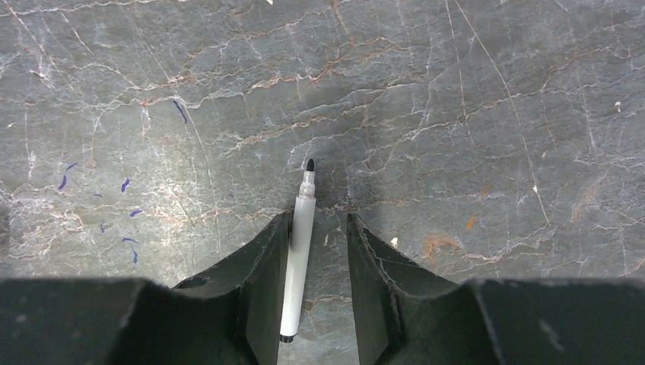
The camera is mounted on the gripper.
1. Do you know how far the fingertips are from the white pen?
Approximately 20 mm
